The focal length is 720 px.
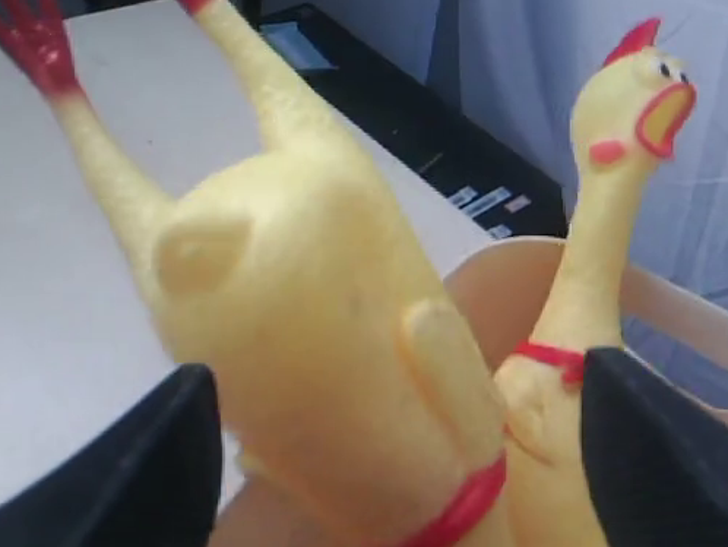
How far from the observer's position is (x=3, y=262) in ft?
1.501

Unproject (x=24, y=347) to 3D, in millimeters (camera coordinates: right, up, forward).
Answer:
(-189, -40, 419)

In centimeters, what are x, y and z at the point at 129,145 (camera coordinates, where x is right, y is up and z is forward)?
(-17.6, 9.7, 54.6)

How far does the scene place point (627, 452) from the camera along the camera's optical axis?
0.099 metres

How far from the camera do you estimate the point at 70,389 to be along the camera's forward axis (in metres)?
0.404

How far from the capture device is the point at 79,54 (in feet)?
2.025

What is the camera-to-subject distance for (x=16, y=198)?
49.6cm

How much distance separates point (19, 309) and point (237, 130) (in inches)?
8.57

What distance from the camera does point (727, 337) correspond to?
0.292 m

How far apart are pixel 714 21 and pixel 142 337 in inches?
16.30

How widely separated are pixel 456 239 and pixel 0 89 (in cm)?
37.5

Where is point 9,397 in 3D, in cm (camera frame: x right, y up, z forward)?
(-18.6, -6.4, 39.8)

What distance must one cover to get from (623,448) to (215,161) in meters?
0.482

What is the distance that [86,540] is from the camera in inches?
2.93

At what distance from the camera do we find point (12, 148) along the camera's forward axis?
529 mm

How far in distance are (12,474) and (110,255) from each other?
5.89 inches

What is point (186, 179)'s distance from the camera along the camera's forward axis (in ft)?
1.732

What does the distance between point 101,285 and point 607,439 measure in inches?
15.75
